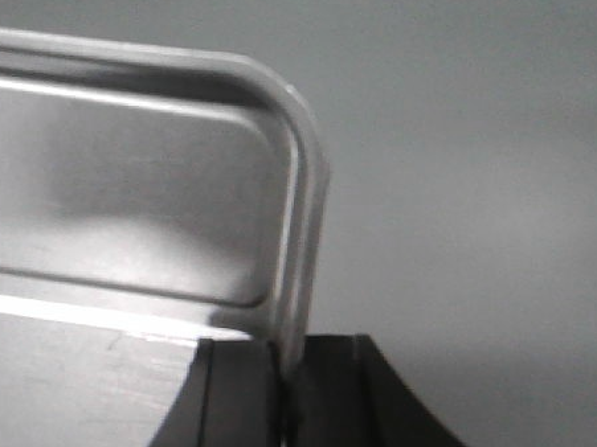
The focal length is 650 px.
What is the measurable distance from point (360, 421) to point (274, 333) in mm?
35

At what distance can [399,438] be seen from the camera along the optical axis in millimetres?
82

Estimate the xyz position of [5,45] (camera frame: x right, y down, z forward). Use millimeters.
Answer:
(-53, -32, 117)

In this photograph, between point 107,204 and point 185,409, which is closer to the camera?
point 185,409

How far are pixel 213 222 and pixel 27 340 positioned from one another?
0.164ft

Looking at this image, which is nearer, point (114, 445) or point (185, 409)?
point (185, 409)

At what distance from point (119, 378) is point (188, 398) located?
2.04 inches

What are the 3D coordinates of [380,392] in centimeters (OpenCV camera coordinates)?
(1.2, 2.4, 9.4)

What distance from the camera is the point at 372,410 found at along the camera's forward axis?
3.54 inches

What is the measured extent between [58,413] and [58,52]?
0.256ft

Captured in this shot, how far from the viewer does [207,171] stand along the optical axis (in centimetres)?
12.2

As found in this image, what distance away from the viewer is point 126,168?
124mm

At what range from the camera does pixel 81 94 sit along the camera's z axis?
4.72 inches

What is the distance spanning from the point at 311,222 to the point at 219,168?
20 mm

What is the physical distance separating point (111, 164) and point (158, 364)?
0.043 m

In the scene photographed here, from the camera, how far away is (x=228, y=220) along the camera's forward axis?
0.409 ft

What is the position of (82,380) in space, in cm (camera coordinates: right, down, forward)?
(-4.6, 3.4, 14.0)

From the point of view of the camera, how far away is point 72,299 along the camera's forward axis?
13.5cm

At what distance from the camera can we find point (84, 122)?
0.122 m

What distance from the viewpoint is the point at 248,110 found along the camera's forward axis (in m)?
0.118

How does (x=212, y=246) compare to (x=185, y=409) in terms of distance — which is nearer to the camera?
(x=185, y=409)
